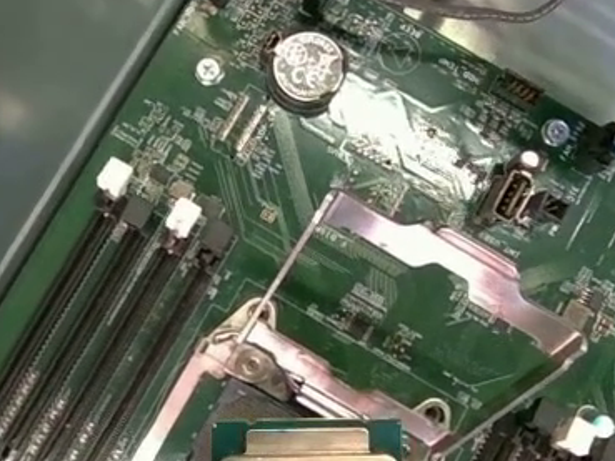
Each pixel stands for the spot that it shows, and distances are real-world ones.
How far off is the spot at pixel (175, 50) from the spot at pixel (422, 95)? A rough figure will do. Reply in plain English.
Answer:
approx 0.07m
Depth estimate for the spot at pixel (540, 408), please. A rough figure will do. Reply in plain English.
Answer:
About 0.17m.
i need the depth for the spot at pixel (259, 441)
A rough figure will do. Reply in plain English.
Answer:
About 0.15m.
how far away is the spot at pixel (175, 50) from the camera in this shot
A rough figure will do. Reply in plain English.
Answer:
0.19m.
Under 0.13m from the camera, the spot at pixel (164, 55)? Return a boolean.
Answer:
False
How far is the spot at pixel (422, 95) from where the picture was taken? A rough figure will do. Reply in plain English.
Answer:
I'd say 0.19m.
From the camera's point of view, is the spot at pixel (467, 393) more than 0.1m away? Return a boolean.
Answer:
True
